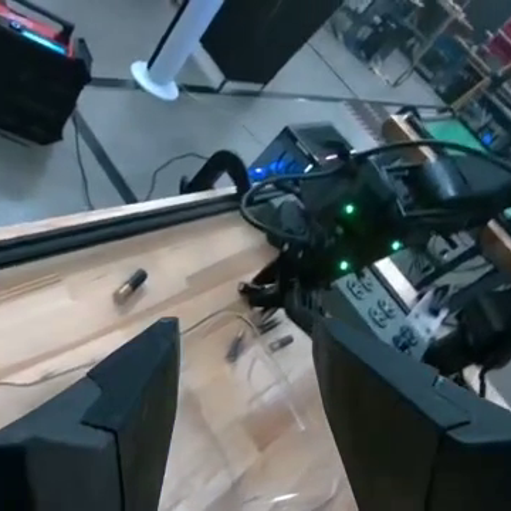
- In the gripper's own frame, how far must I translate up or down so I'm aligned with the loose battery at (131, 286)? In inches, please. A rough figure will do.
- Down 5 in.
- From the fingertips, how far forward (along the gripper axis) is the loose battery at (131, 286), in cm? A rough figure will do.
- 35 cm.
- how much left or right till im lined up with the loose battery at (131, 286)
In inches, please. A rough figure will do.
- Left 4 in.
